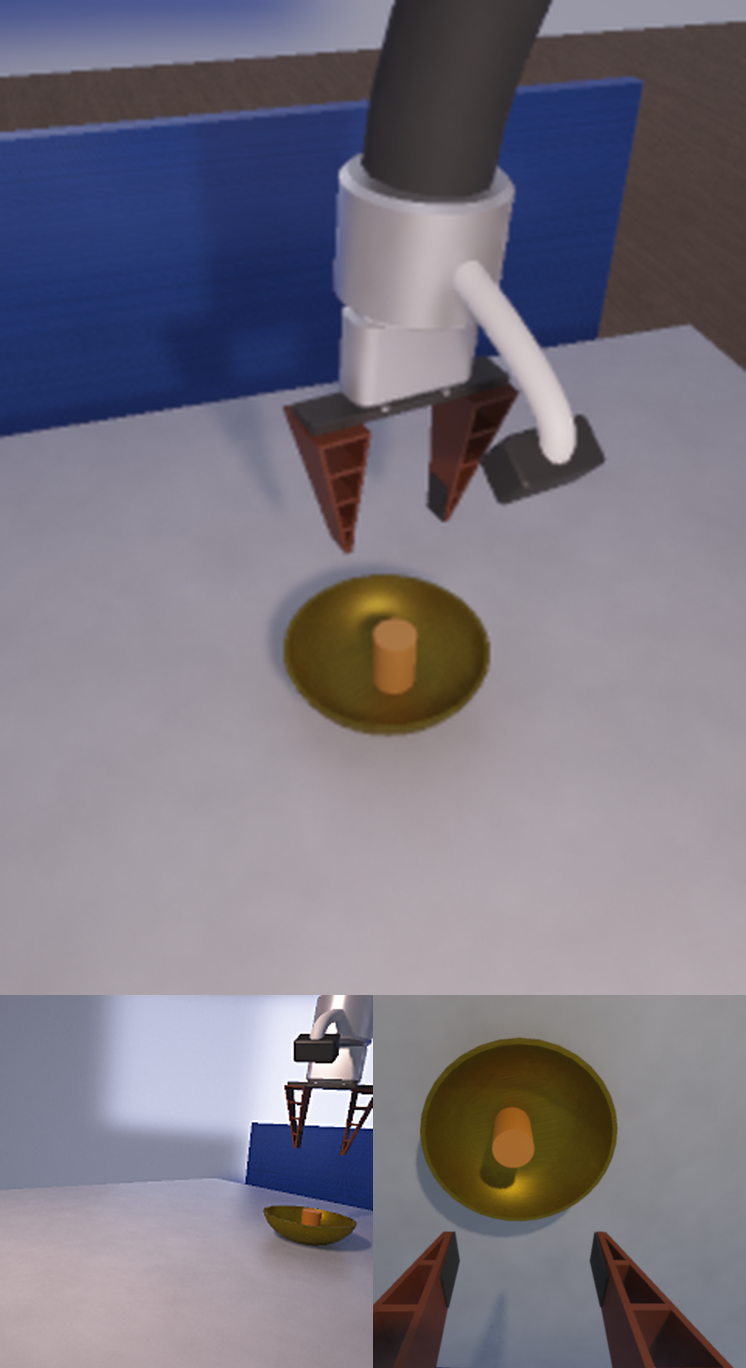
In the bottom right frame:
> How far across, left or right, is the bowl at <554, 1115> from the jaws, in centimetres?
right by 2.0 cm
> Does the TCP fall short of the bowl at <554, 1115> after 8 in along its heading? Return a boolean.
false
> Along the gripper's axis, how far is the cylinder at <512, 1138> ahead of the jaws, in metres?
0.080 m
